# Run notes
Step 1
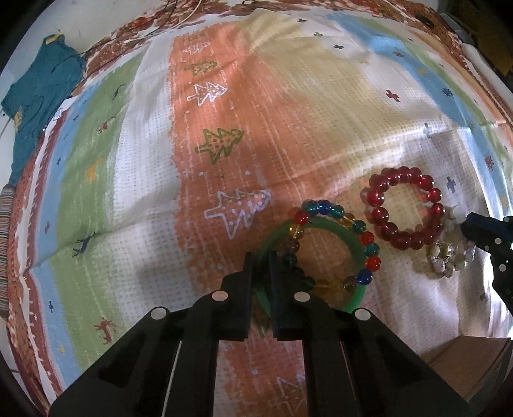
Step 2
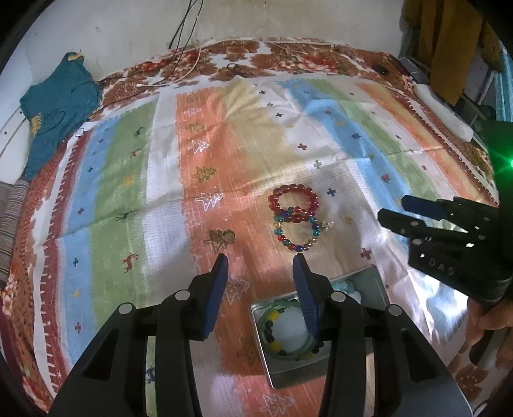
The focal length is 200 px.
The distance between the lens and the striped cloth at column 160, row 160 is 332 mm.
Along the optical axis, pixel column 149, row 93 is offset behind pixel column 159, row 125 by 98 mm.
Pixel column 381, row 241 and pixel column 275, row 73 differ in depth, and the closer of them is pixel column 381, row 241.
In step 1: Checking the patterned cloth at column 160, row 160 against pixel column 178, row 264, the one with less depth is pixel column 178, row 264.
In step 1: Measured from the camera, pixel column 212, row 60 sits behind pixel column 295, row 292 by 115 mm.
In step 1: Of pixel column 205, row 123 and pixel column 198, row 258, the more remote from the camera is pixel column 205, row 123.
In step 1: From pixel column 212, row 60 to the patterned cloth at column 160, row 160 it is 160 mm.
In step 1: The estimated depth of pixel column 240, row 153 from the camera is 144 mm.
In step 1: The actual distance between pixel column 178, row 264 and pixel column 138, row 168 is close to 98 mm.
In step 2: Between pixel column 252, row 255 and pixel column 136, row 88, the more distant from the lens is pixel column 136, row 88.
